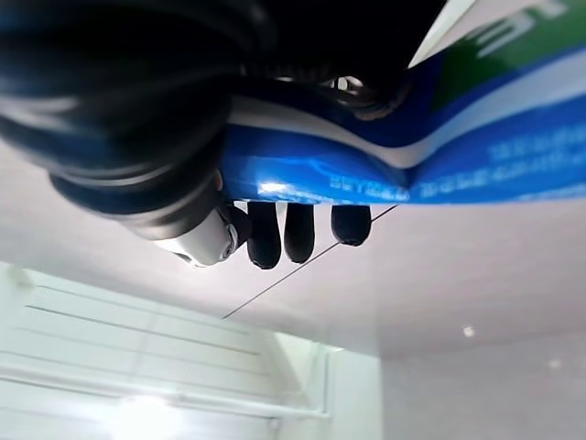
The z-distance from the camera to the spot at (512,184) is 5.4 centimeters.
The z-distance from the camera to the spot at (227,181) is 7.6 centimeters.
The z-distance from the camera to the spot at (66,115) is 4.6 centimeters.
The z-distance from the camera to the spot at (439,295) is 68.7 centimeters.
The z-distance from the camera to the spot at (295,144) is 6.5 centimeters.
